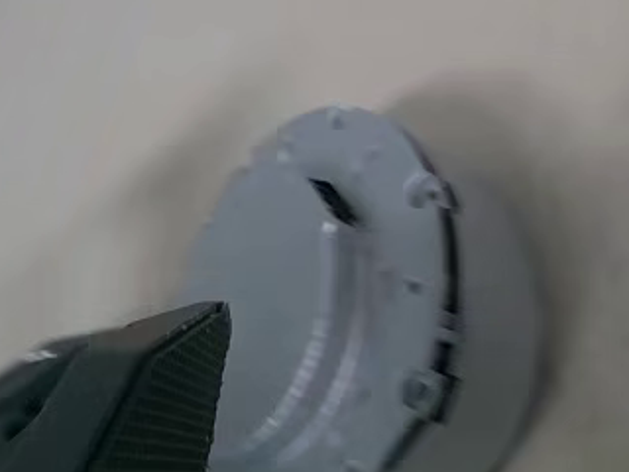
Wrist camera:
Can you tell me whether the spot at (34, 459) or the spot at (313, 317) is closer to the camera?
spot at (34, 459)

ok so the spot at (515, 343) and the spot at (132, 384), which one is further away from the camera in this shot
spot at (515, 343)

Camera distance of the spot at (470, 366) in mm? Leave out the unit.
134

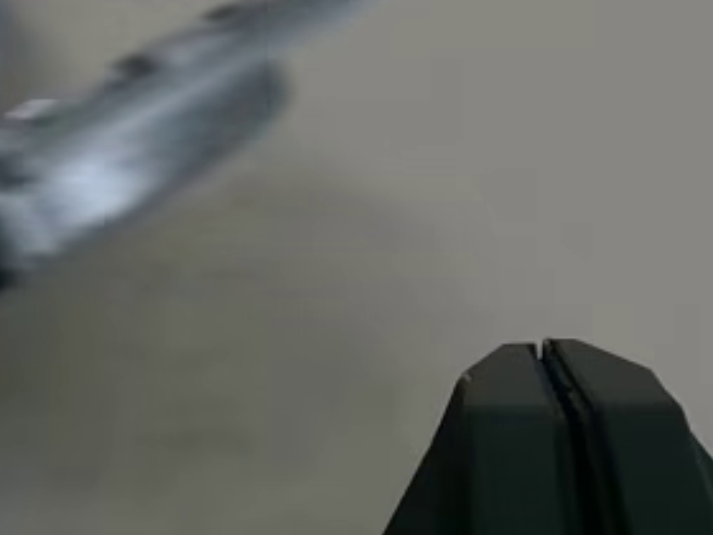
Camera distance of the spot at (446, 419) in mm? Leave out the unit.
80

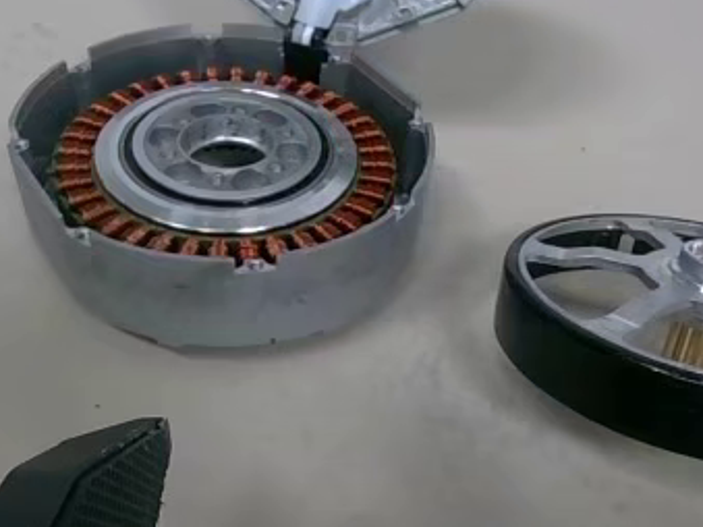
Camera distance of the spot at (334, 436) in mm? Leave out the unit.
162

